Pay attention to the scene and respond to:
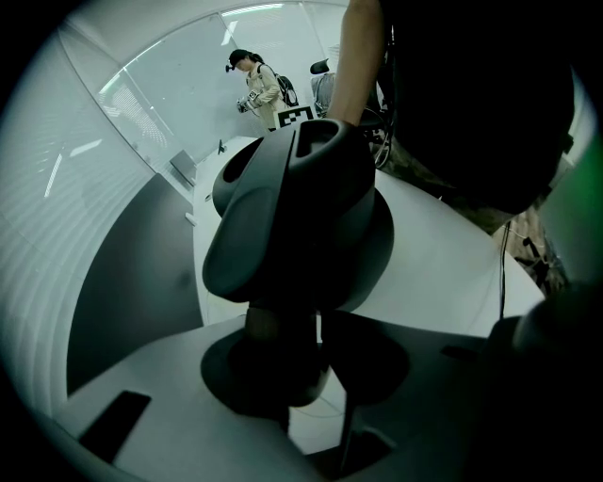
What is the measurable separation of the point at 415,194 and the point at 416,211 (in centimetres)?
5.6

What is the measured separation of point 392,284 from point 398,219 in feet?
0.448

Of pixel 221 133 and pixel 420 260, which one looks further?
pixel 221 133

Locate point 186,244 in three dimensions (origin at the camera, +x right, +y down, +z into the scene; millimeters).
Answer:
(-386, 10, 401)

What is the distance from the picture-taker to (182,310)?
0.769 ft

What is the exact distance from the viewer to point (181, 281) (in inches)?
11.33

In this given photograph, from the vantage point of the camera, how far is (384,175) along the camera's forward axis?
1.095ft

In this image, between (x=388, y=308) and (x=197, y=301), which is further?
(x=197, y=301)

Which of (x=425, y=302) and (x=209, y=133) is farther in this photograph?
(x=209, y=133)

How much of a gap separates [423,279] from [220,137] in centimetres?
207.3

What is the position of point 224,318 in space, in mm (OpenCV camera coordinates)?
(-167, 169, 265)

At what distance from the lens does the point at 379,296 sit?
203 millimetres

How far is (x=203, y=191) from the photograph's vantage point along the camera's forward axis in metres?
0.707

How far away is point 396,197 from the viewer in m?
0.287

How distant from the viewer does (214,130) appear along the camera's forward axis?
124.7 cm

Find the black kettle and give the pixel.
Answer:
(292, 216)

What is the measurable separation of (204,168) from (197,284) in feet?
3.762

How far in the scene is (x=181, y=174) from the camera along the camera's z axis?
2.313ft
